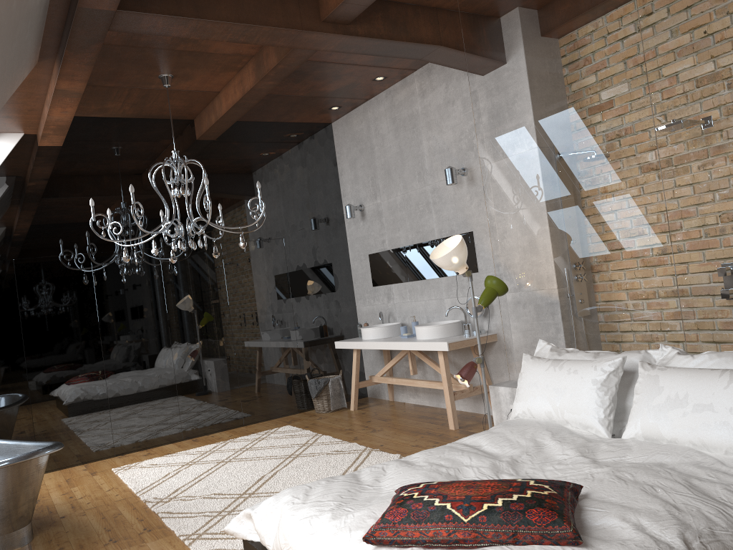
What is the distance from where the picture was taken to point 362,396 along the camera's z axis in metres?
7.65

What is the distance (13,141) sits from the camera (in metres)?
5.93

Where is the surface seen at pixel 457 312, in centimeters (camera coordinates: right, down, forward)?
(87, 36, 608)

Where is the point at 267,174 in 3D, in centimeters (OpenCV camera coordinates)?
(-113, -115, 726)

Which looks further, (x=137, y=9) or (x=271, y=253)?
(x=271, y=253)

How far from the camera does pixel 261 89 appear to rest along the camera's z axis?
5.55 m

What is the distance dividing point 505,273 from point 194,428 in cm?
379

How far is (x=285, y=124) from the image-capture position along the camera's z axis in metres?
7.44

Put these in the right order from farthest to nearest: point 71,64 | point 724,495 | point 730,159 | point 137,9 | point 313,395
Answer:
point 313,395 → point 71,64 → point 137,9 → point 730,159 → point 724,495

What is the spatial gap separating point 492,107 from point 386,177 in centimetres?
245

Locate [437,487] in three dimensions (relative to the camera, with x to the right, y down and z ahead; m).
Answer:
(0.27, 0.79, 2.37)

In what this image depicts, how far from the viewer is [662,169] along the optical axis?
11.4 ft

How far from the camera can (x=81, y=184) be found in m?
6.23

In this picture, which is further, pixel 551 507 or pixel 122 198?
pixel 122 198

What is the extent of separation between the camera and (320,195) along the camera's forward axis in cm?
759

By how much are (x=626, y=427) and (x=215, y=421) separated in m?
4.69

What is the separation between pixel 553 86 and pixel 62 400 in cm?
509

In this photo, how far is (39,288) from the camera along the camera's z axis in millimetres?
5966

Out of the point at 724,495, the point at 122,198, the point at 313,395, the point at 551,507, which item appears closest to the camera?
the point at 551,507

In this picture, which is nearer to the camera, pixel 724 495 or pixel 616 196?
pixel 724 495

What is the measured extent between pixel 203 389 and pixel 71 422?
4.20 ft

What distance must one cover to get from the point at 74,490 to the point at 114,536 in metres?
1.49

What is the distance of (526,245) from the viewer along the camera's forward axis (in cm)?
438
